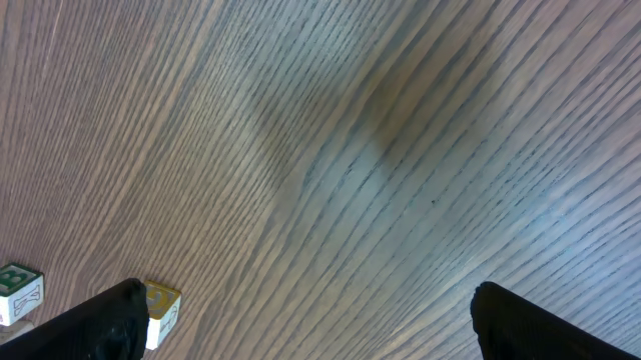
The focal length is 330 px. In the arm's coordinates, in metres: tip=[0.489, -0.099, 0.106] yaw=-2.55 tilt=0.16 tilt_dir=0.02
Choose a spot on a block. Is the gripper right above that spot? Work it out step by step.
Block: at (21, 279)
Where the gripper would land: (342, 175)
Error right in the image ≈ -0.252 m
Error up in the image ≈ -0.098 m
Image right, in the arm's axes = (cos(yaw), sin(yaw)) = (cos(-2.55), sin(-2.55)) = (-0.830, -0.558)
Image up, in the arm's axes = (-sin(yaw), cos(yaw)) = (0.558, -0.830)
Move = error right · image right + error up · image up = -0.252 · (-0.830, -0.558) + (-0.098) · (0.558, -0.830) = (0.154, 0.222) m
Target = tip + move = (0.489, -0.099) + (0.154, 0.222) = (0.643, 0.123) m
Distance to move = √(0.154² + 0.222²) = 0.270 m
Lined up (within 0.02 m)? 0.270 ≥ 0.02, so no
